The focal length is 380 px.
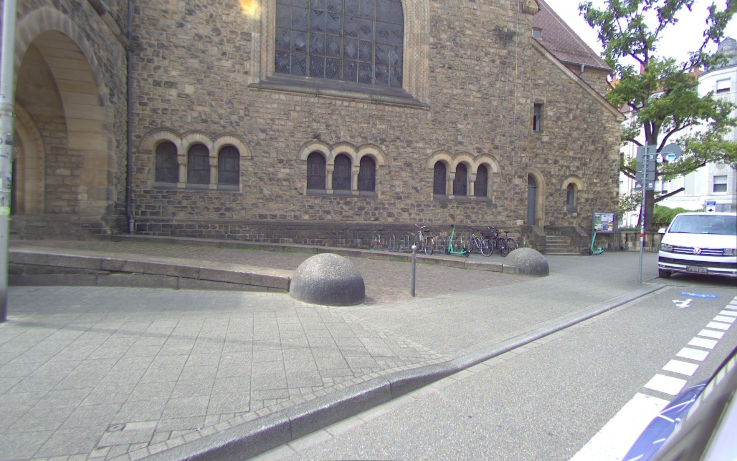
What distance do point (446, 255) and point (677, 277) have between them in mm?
6736

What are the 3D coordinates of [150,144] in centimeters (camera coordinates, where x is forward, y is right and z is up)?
(1303, -727, 269)

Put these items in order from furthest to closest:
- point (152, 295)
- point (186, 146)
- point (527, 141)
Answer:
point (527, 141) → point (186, 146) → point (152, 295)

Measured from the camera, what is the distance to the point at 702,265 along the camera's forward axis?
10.1 metres

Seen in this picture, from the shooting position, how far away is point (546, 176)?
61.2 feet

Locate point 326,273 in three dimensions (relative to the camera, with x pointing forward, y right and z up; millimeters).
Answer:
(6095, -589, -731)

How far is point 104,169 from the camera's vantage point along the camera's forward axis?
1118 centimetres

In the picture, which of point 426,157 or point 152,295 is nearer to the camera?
point 152,295

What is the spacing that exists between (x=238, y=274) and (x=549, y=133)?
1726cm

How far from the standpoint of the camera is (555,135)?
61.2 feet

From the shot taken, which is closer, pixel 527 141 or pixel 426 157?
pixel 426 157

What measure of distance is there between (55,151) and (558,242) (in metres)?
18.9

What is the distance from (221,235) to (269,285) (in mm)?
7813

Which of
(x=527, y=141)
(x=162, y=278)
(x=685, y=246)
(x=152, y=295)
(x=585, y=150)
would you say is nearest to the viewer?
(x=152, y=295)

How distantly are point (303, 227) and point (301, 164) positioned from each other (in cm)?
228

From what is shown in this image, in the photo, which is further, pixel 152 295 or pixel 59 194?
pixel 59 194

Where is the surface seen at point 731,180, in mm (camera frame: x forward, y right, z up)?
(41617, 40210, 4795)

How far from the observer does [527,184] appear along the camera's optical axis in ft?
56.0

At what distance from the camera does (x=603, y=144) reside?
19.5m

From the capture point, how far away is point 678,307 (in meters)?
7.07

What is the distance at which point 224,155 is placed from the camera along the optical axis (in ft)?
46.1

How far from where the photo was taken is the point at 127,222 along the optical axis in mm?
12638

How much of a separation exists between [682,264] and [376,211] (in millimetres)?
9610
